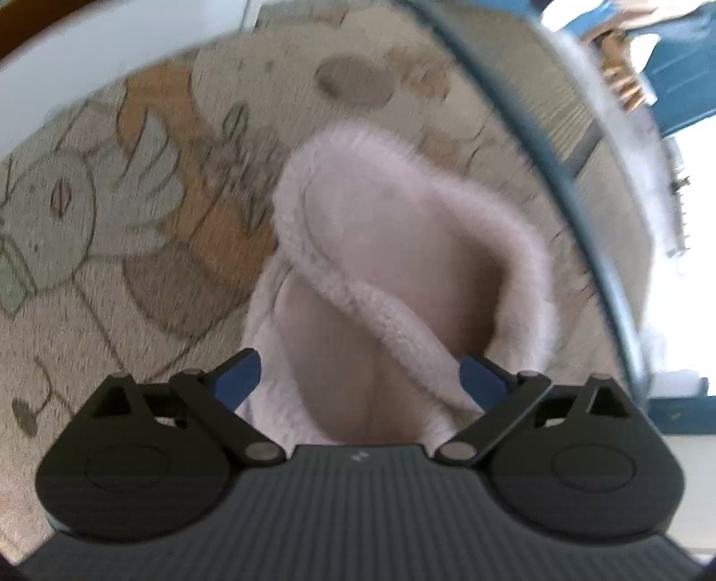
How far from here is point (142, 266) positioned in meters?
0.188

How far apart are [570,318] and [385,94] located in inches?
13.75

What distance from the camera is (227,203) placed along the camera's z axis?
0.719 ft

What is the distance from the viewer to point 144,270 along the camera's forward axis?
188mm

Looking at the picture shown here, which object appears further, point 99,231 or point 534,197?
point 534,197

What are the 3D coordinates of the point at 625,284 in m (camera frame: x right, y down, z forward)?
(0.582, 0.004, 0.554)

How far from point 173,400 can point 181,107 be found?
23.9 cm

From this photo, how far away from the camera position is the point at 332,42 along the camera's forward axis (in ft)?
0.937

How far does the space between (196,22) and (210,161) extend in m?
0.137

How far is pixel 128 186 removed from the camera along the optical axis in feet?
0.620

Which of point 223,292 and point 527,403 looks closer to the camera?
point 527,403

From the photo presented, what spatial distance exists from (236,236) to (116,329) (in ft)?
0.353

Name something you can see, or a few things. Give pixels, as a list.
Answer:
- blue door sill (582,215)

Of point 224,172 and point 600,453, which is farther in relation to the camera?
point 224,172

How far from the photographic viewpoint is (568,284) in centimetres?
37.4

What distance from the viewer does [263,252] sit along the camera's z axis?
0.737 ft

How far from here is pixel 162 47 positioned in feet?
0.622

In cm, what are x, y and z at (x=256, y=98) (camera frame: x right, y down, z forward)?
(-8.7, -15.6, 24.1)
